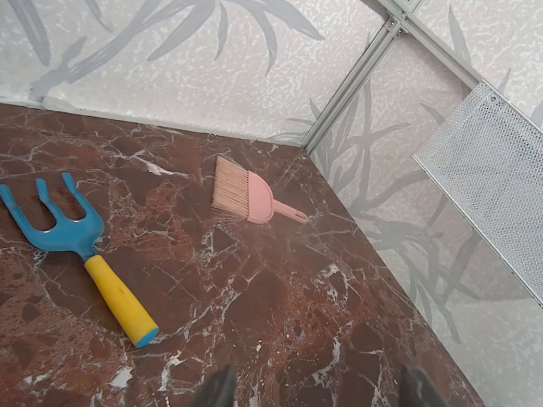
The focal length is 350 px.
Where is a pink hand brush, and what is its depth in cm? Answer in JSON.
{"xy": [242, 193], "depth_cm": 61.7}
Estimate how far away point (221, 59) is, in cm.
64.7
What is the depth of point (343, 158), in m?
0.94
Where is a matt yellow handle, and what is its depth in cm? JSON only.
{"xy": [131, 315], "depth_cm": 35.1}
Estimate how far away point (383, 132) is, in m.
0.87
